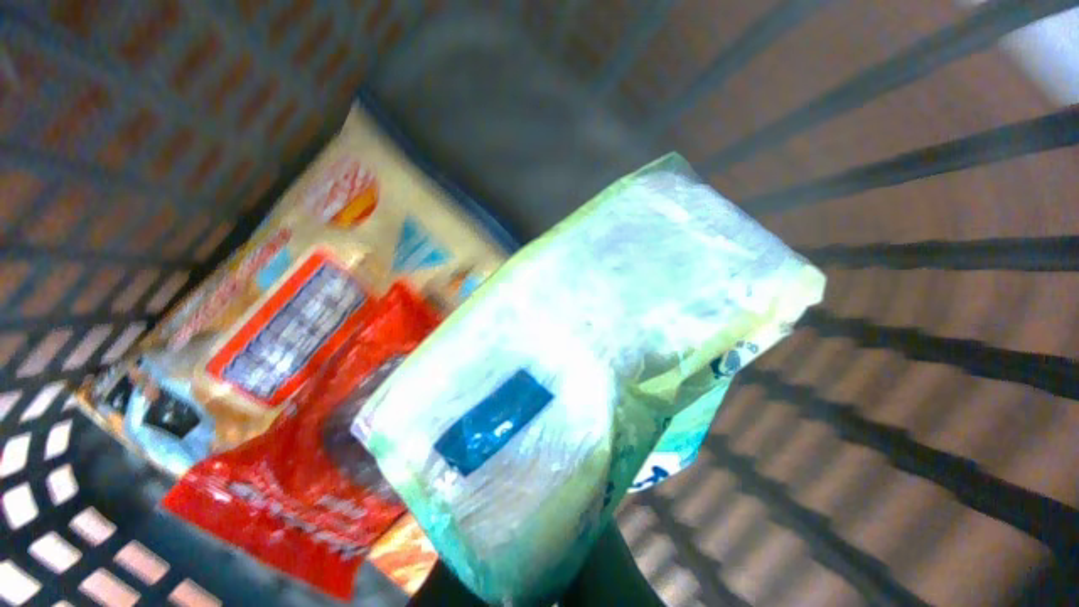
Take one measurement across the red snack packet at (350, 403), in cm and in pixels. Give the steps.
True span ~ 14.7 cm
Edge pixels: (252, 553), (420, 298)
Apparent span = sqrt((420 - 252)**2 + (553 - 298)**2) = 305 px
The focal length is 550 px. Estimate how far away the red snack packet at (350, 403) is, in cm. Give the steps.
Depth = focal length * true span / apparent span = 550 * 14.7 / 305 = 26.5 cm
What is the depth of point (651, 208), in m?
0.082
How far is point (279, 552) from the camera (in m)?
0.266
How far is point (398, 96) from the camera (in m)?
0.305
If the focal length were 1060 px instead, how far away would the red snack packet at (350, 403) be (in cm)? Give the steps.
Depth = focal length * true span / apparent span = 1060 * 14.7 / 305 = 51.1 cm
